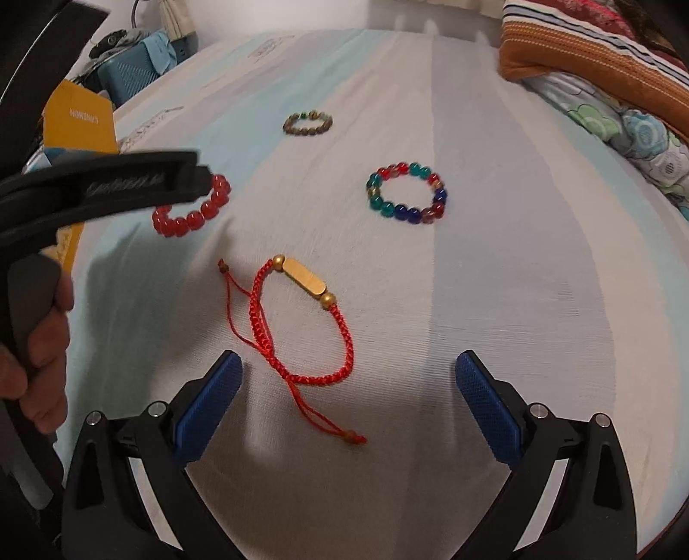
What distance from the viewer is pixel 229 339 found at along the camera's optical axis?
0.424ft

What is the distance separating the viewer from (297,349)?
12.6 centimetres

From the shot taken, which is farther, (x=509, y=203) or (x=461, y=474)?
(x=509, y=203)

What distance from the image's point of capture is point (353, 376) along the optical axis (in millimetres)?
120

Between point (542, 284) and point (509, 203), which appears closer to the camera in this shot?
point (542, 284)

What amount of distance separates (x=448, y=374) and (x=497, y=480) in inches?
2.60

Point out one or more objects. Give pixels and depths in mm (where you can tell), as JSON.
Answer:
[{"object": "brown wooden bead bracelet", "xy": [308, 124]}, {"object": "gold bar", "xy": [304, 278], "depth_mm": 139}, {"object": "multicoloured bead bracelet", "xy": [407, 193]}]

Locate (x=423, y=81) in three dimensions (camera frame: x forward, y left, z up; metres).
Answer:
(0.373, -0.132, 0.366)

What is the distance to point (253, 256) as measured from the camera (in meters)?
0.157

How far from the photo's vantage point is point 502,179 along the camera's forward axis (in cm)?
20.3

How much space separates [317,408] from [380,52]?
75.3 centimetres

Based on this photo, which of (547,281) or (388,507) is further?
(547,281)

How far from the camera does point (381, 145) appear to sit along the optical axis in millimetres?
226

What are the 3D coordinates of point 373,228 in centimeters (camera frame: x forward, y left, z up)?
(16.8, -1.4, 3.4)

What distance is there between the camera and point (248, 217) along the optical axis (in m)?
0.176

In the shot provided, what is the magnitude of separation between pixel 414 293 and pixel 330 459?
0.315 ft

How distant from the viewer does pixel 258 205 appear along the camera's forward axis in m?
0.182

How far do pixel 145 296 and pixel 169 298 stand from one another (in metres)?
0.025
